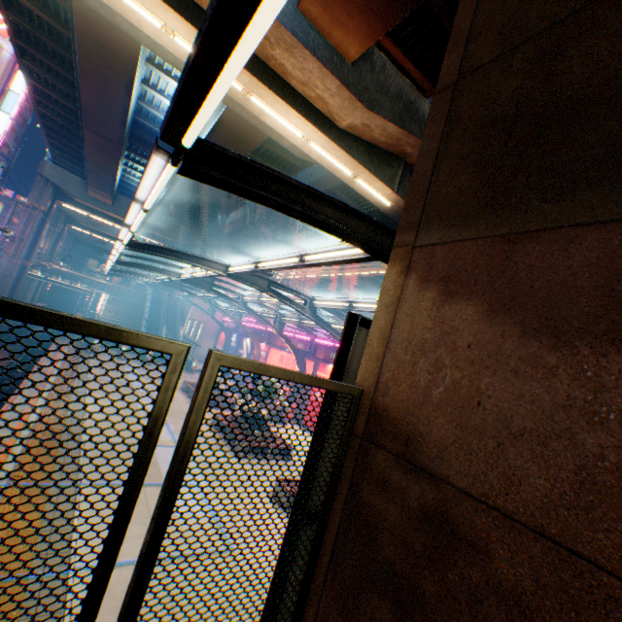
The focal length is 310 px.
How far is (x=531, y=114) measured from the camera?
201 centimetres

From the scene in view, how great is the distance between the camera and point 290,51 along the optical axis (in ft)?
29.2

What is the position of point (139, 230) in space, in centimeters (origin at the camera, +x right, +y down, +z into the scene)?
(-1972, -922, 3575)

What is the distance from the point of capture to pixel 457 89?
2602 millimetres

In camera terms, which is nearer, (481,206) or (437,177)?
(481,206)

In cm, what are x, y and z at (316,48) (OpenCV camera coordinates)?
(15, -752, 889)

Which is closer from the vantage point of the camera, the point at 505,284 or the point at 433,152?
the point at 505,284

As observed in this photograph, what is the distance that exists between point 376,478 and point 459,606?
70cm

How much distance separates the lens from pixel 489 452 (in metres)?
1.60

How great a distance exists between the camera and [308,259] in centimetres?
658

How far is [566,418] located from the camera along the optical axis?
55.3 inches

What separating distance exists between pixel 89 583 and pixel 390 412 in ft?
5.89

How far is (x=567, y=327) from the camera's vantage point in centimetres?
151

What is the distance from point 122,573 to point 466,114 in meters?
8.79

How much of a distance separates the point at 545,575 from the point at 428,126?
3.09 m

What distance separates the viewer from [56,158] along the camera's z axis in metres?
29.5

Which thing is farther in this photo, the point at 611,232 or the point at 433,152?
the point at 433,152

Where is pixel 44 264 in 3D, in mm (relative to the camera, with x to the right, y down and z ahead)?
(-28924, -5005, 33719)

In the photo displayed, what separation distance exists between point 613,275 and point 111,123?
2248 cm

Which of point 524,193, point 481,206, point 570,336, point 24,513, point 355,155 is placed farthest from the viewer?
point 355,155

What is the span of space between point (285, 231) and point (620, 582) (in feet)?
99.7

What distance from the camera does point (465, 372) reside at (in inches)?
71.8

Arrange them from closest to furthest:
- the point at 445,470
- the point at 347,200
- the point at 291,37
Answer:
the point at 445,470
the point at 291,37
the point at 347,200
